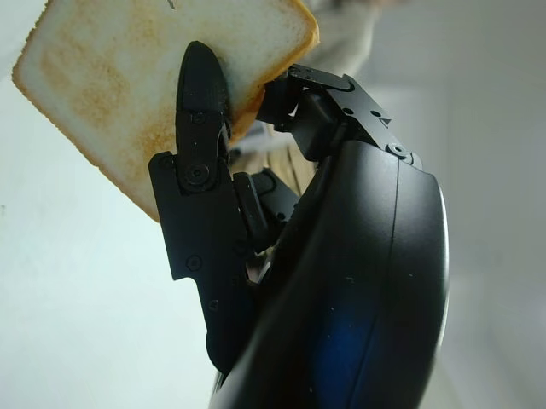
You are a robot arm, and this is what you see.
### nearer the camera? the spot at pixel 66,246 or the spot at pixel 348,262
The spot at pixel 348,262.

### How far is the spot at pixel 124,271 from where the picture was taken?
About 40.3cm.

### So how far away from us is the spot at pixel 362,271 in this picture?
About 5.6cm.

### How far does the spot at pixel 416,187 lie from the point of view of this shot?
About 7.2cm.

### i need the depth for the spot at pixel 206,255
About 7.2cm.

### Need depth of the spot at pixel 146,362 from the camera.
About 42.4cm.

